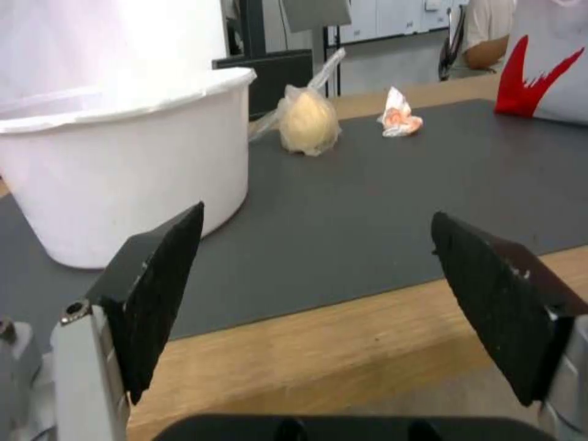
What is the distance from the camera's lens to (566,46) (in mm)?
357

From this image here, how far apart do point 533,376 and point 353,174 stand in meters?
0.259

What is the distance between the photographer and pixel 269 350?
0.511 feet

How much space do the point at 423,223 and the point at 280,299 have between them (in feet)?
0.418

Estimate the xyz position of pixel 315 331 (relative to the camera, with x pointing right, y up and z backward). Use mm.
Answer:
(12, -45, -162)

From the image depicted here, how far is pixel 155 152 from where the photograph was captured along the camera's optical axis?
0.625 ft

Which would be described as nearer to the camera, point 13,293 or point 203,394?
point 203,394

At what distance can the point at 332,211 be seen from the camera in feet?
0.865

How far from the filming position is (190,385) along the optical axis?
0.144m

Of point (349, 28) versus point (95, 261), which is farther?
point (349, 28)

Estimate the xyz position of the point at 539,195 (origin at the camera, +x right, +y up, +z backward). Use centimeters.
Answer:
(20.8, 1.7, -25.0)

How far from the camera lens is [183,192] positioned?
21.2cm

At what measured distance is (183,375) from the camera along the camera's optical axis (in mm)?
149

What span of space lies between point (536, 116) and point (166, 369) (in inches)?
20.73

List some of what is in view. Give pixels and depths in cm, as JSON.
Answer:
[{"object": "white bowl", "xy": [122, 177], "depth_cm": 18.7}]

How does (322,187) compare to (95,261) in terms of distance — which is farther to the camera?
(322,187)

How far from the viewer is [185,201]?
21.7 cm

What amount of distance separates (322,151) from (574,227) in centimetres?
24.8
